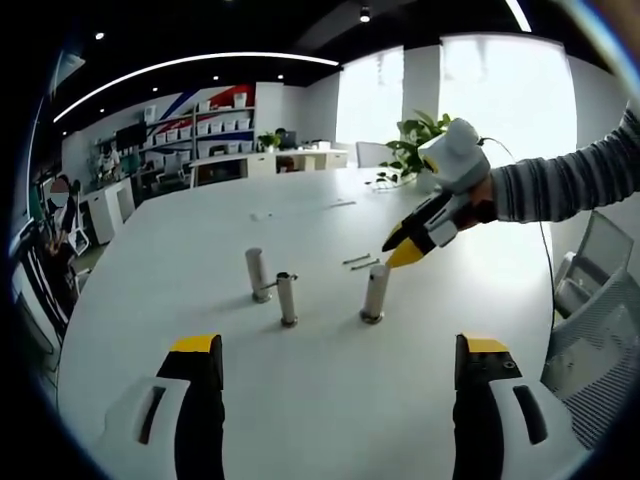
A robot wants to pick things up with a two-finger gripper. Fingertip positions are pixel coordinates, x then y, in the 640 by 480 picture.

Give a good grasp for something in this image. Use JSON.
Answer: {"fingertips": [[264, 311], [306, 289]]}

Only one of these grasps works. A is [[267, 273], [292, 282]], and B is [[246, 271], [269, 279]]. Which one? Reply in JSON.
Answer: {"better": "B", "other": "finger_hits_object"}

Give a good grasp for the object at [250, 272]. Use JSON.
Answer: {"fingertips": [[241, 278], [274, 272]]}

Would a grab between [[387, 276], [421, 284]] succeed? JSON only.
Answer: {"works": false, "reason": "misses"}

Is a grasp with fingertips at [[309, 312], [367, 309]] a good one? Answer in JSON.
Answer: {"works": false, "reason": "misses"}

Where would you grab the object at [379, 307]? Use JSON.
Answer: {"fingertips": [[356, 289], [394, 297]]}

